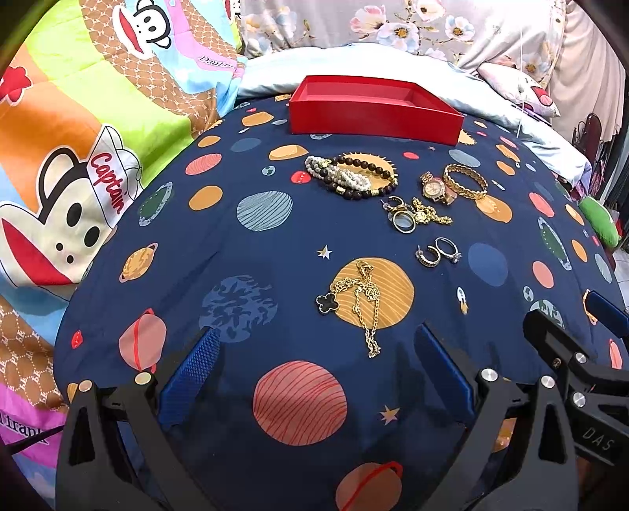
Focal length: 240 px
The point at (271, 366) has a depth from the camera of 121 mm.
The point at (475, 87) is at a depth of 683 mm.
The point at (197, 375) appears at a camera distance of 88 mm.
The estimated depth of the point at (384, 257) from the camera is 167 mm.
The distance from the camera to the point at (223, 267) is 165 mm.
The point at (414, 287) is at a depth of 151 mm.
The distance separating the point at (197, 375) and the point at (384, 257) is roughly 138 mm.
From the lens, the point at (301, 257) is about 169 mm away.
